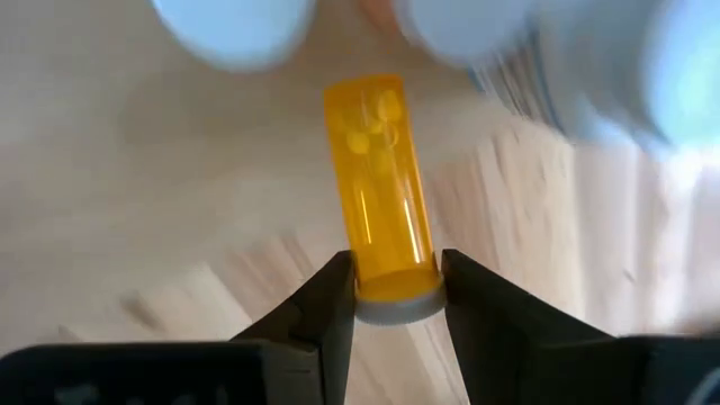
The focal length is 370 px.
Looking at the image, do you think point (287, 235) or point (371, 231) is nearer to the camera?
point (371, 231)

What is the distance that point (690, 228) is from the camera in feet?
0.840

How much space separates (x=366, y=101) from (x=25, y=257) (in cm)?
14.0

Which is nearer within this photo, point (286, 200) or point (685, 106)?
point (685, 106)

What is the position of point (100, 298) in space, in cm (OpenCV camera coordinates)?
(-10.8, 3.8, 14.6)

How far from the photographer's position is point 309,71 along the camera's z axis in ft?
0.395

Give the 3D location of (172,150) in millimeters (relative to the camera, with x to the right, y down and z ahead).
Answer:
(-67, -18, 124)

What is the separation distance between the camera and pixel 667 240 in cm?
25.8

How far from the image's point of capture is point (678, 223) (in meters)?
0.252

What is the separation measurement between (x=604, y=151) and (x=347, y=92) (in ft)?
0.601

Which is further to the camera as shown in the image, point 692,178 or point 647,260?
point 647,260

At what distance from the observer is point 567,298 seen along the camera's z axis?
26.7cm

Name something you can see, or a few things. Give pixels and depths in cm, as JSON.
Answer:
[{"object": "translucent orange pill vial", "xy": [378, 185], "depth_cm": 9.6}]

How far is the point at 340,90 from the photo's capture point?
0.319ft

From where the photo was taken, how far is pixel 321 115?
0.418 feet

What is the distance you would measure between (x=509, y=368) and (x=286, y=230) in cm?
10.2

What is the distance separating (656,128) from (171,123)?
13.0 centimetres

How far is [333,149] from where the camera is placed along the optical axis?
100 mm
